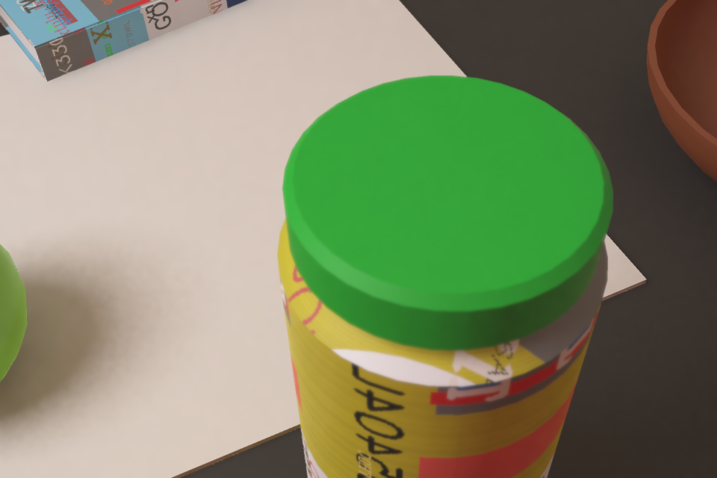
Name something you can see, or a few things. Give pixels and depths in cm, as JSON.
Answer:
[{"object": "jar", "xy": [440, 278], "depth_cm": 13.8}]

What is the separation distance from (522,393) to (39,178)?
27.9 centimetres

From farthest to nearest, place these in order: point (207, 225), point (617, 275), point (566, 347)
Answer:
point (207, 225) → point (617, 275) → point (566, 347)

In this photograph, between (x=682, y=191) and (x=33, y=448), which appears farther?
(x=682, y=191)

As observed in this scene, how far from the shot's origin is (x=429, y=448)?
0.542ft

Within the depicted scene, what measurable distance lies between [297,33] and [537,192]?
1.017 ft

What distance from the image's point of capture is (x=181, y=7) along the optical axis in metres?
0.44

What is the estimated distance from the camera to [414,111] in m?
0.17

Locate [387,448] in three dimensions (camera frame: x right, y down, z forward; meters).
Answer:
(0.006, 0.041, 0.169)

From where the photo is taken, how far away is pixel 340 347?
153mm

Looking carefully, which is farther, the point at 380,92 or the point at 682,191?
the point at 682,191

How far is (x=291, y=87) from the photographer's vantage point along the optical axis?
411mm

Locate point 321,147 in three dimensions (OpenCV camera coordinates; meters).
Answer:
(-0.007, -0.017, 0.159)

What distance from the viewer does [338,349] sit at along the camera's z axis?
153 mm

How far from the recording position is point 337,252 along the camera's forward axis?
0.14 m

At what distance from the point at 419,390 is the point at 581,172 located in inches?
1.88

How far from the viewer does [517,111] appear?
165 millimetres

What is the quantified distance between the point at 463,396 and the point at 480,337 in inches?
0.55
